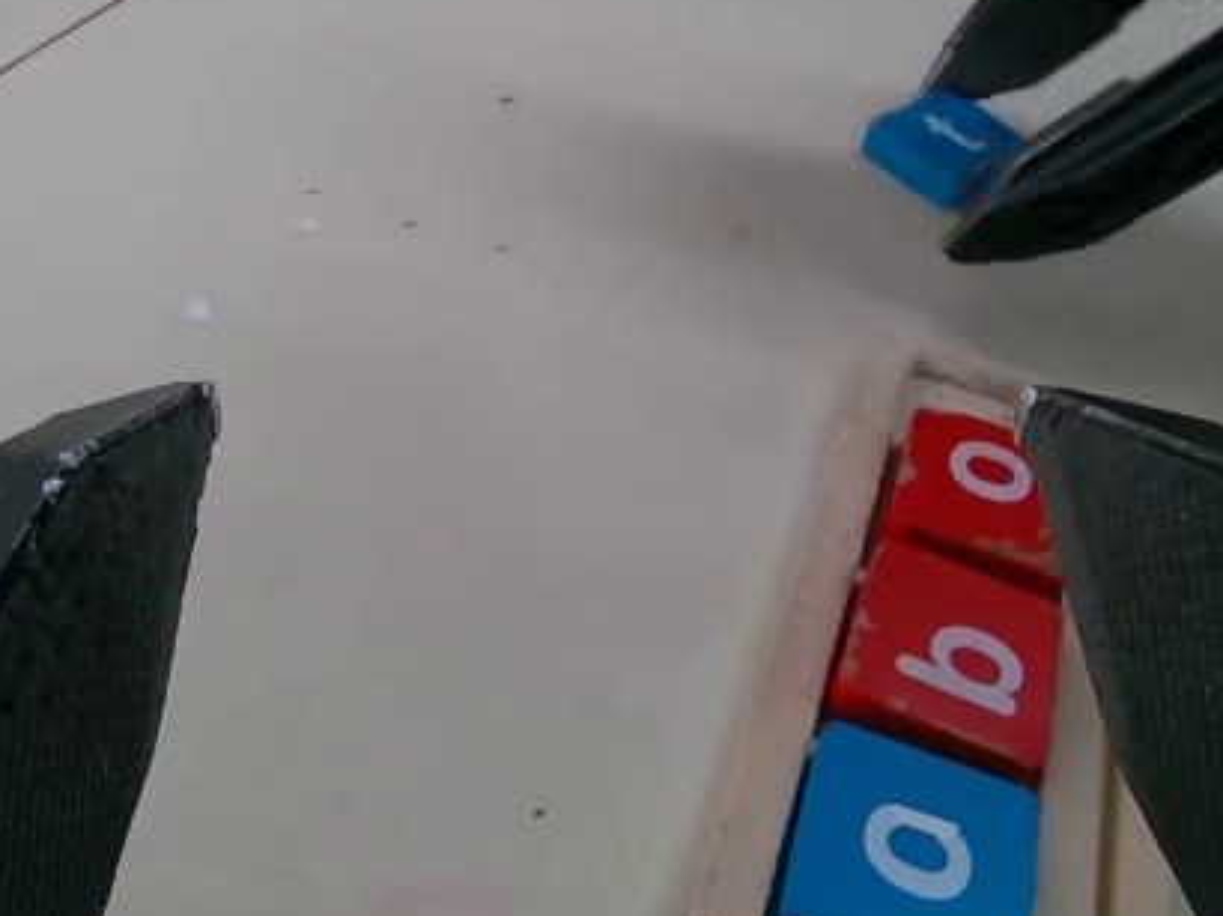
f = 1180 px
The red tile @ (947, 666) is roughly 3 centimeters across.
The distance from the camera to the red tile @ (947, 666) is 18 centimeters.
